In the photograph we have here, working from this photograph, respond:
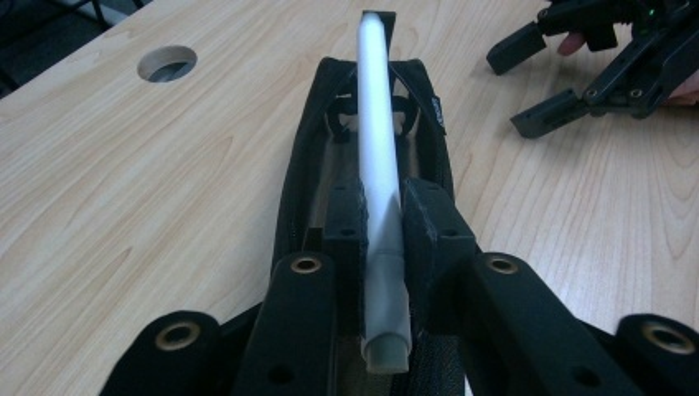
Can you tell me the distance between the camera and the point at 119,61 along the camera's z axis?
1.007 ft

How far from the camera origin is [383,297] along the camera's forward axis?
9.2 cm

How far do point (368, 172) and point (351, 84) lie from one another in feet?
0.310

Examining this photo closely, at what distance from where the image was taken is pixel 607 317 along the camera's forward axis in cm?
18.8

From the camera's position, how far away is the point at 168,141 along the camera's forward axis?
0.257 m

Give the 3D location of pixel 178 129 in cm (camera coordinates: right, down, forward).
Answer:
(-12.6, -5.1, 26.4)

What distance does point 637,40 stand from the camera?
0.685ft

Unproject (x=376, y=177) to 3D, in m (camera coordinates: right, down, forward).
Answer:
(0.009, -0.007, 0.121)

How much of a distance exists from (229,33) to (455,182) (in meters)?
0.245

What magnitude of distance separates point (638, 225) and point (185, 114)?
317 millimetres

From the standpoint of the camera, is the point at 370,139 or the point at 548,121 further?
the point at 548,121

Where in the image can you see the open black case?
(309, 177)

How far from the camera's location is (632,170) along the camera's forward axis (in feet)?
0.784

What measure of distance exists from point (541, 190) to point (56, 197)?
316mm

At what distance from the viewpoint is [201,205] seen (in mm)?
228

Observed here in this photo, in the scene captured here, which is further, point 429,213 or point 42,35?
point 42,35

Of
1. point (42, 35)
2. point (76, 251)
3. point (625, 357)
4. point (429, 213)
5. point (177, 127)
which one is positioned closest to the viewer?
point (625, 357)

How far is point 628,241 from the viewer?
0.692 ft
